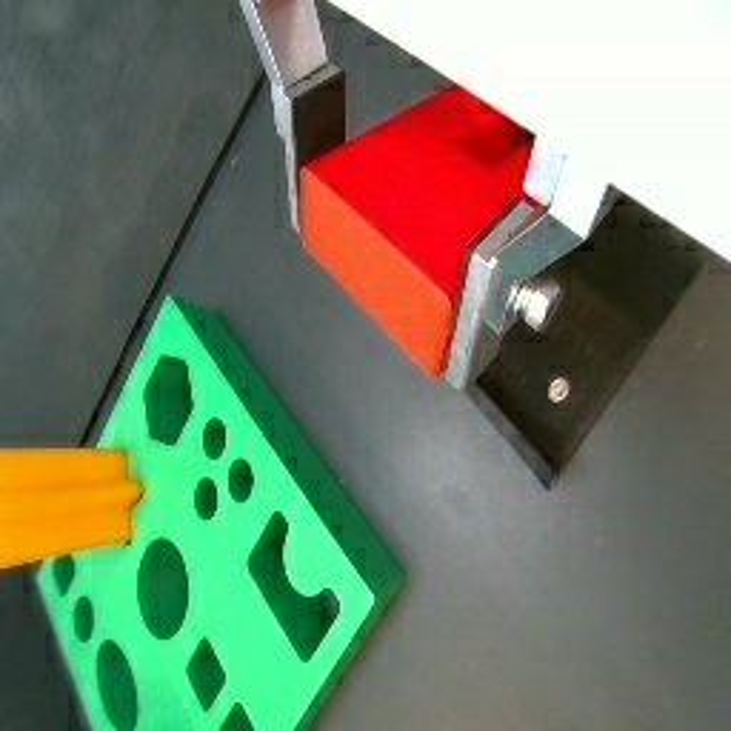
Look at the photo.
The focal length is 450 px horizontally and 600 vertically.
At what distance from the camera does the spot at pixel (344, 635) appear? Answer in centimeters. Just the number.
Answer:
25.6
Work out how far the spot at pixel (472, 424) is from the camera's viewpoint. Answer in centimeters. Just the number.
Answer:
28.3
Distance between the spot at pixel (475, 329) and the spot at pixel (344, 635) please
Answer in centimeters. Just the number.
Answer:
18.9
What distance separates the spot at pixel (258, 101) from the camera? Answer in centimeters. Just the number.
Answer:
38.4
